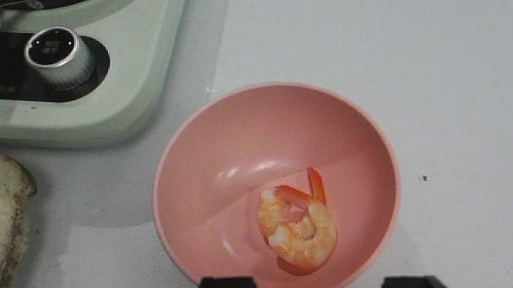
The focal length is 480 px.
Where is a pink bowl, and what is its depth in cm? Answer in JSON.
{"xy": [251, 141], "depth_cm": 31.3}
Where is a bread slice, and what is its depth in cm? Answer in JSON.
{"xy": [18, 186], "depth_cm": 29.3}
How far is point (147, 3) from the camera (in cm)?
32.5
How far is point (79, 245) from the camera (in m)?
0.314
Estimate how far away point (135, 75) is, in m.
0.299
